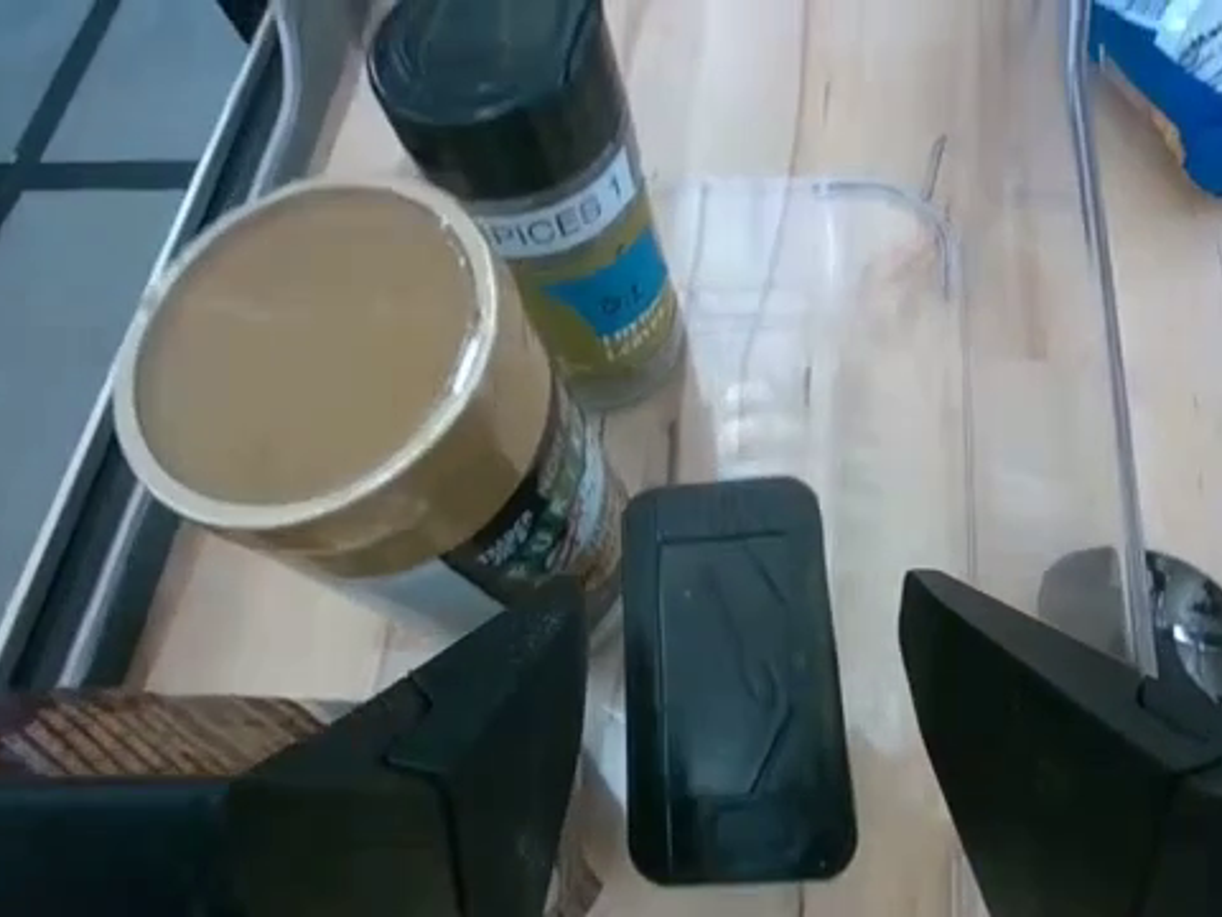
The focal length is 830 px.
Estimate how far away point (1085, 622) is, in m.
0.17
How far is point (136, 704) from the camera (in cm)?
11.9
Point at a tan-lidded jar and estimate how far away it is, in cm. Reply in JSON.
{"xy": [350, 383], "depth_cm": 11.1}
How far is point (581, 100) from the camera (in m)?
0.15
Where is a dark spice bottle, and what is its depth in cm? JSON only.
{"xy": [530, 189], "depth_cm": 15.5}
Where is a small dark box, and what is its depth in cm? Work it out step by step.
Pixel: (734, 668)
Edges: (624, 685), (838, 677)
Apparent size = sqrt((838 - 624)**2 + (685 - 677)**2) = 214 px
Actual size ~ 3.0 cm
Depth = focal length * actual size / apparent size = 830 * 3.0 / 214 = 11.6 cm
